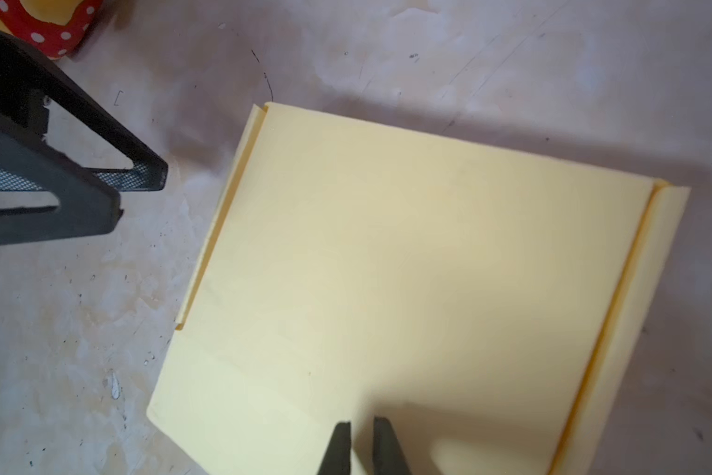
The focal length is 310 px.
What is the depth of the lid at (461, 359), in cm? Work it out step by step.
True size ≈ 15.1 cm
Edge pixels: (196, 266), (609, 412)
Size in pixels = sqrt((609 - 196)^2 + (412 - 266)^2) = 438 px
Depth = focal length * true size / size in pixels = 310 * 15.1 / 438 = 10.7 cm
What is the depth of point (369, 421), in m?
0.100
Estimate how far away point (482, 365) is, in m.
0.090
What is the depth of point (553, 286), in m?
0.086
